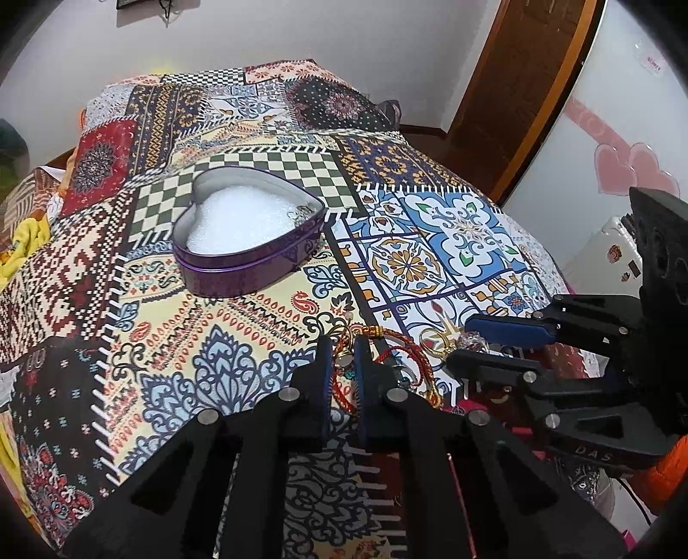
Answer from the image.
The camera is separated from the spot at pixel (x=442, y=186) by 0.297 metres.
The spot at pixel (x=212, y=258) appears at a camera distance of 0.124 metres.
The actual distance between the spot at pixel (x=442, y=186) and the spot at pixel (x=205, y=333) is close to 0.295 metres.
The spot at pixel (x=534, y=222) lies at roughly 0.967 metres from the camera.
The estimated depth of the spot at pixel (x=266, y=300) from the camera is 0.154 metres.
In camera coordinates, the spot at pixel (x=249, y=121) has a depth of 0.390 metres.
